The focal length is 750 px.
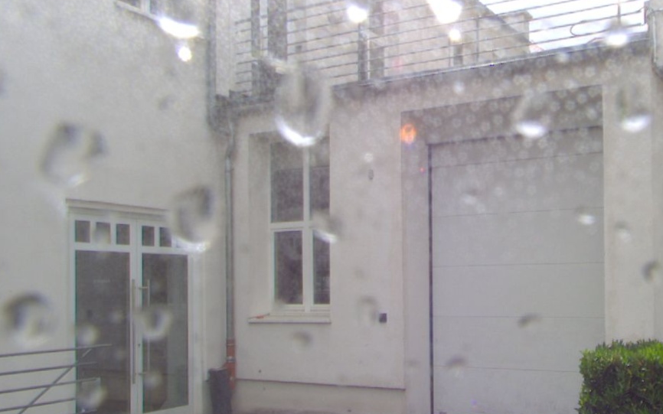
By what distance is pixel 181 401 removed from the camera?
10.3m

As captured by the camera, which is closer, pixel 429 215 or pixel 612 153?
pixel 612 153

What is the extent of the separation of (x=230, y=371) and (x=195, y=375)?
44cm

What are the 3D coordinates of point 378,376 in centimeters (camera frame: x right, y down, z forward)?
(57, 198, 902)

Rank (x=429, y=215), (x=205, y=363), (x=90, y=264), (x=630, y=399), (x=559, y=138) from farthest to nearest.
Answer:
(x=90, y=264) → (x=205, y=363) → (x=429, y=215) → (x=559, y=138) → (x=630, y=399)

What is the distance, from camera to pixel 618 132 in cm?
757

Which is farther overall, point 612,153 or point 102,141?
point 102,141

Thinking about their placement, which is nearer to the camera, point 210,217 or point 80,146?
point 80,146

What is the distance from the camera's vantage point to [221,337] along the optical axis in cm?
1042

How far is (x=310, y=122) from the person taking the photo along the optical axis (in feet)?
32.5

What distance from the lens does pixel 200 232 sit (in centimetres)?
1033

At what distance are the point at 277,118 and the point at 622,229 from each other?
15.7ft

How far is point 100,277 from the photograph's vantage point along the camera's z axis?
1218 centimetres

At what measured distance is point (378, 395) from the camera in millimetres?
9024

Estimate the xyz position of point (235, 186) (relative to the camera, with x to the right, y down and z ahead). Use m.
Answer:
(-1.27, -0.25, 10.57)

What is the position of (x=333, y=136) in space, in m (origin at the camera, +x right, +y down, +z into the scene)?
(0.05, -0.84, 9.68)

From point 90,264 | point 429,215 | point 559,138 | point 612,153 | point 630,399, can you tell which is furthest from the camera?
point 90,264

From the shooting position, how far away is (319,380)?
9.52 metres

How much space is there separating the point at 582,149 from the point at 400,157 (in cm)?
215

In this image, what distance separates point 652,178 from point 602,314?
5.61 ft

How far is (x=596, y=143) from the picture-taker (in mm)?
8398

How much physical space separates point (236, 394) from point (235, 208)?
2431 millimetres

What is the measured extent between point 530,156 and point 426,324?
2.39 metres
